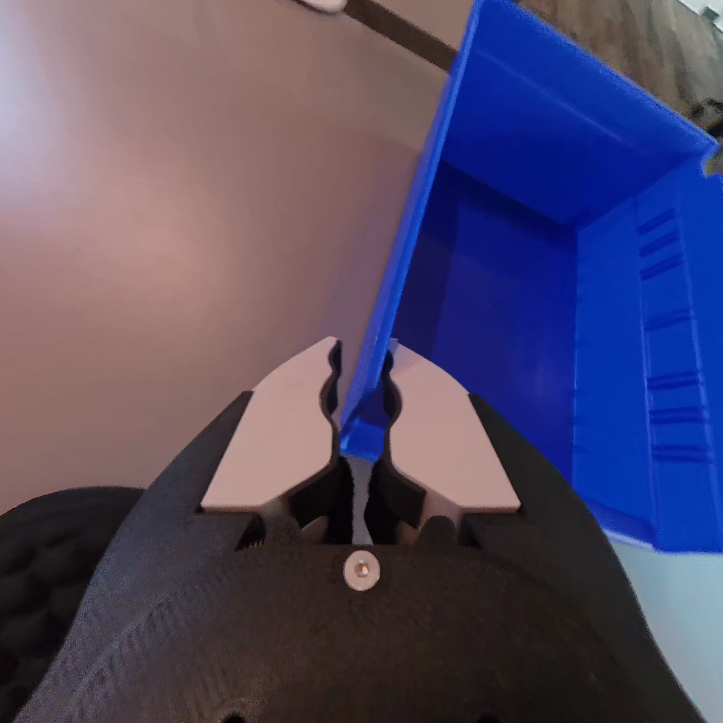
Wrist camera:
Tell me how far it is between the surface at 290,19 and the surface at 403,103.
Answer:
0.127 metres or so.
Tell me how far it is between the surface at 468,514 and the surface at 453,345.
Answer:
0.183 metres or so.
Tell me how far it is between the surface at 377,281 and the surface at 702,322.
Answer:
0.213 metres or so.
Let me know the depth of the surface at 530,112.
Answer:
Roughly 0.237 metres.
Who is nearer to the camera, the surface at 290,19 or the surface at 377,281?
Answer:
The surface at 377,281.
Does the surface at 702,322 lie farther from the camera than the surface at 468,514? (Y/N)
Answer:
Y
How far into the scene is the surface at 453,345, counting from the camera?
Answer:
Its depth is about 0.234 metres.
Report the depth value at the surface at 403,103.
Answer:
About 0.295 metres from the camera.
